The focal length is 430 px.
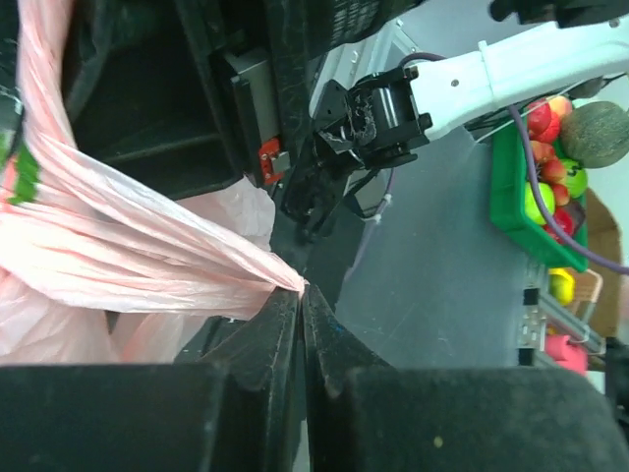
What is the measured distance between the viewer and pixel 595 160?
782 mm

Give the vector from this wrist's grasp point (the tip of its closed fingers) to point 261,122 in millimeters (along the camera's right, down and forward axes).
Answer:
(-10, -53, -23)

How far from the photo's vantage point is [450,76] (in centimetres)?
37.6

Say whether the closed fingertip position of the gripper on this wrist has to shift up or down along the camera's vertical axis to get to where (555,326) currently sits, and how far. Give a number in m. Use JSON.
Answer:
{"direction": "down", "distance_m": 0.144}

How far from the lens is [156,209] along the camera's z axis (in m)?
0.109

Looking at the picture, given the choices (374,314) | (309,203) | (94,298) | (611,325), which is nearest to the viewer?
(94,298)

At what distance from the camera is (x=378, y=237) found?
1.805 feet

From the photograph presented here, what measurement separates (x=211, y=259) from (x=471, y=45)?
69.3 centimetres

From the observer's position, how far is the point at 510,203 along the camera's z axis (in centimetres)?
67.5

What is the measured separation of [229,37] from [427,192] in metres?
0.552

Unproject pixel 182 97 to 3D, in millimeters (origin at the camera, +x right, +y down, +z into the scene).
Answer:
(-40, -42, 129)

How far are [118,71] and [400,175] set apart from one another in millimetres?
518

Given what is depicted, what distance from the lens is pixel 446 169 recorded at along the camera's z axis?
2.197 ft

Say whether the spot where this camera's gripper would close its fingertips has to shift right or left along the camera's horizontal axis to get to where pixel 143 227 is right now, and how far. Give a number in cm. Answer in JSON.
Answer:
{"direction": "left", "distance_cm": 4.0}

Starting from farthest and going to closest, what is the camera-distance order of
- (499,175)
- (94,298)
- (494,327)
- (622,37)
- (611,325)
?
1. (611,325)
2. (499,175)
3. (494,327)
4. (622,37)
5. (94,298)

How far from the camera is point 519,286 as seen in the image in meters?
0.740

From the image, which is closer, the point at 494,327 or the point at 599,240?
the point at 494,327

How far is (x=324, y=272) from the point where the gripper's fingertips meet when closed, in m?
0.336

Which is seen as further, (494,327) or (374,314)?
(494,327)

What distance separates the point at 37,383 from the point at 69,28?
0.106 meters

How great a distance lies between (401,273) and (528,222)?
0.799 feet

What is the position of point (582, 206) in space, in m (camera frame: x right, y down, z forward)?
(0.490, -0.055, 0.781)

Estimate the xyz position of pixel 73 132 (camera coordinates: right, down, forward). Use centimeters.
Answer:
(-6.9, -3.0, 11.9)

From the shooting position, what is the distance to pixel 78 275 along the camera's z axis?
0.391ft

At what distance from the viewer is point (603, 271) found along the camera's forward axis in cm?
104.5

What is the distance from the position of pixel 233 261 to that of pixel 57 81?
0.065 metres

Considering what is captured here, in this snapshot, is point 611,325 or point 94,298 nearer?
point 94,298
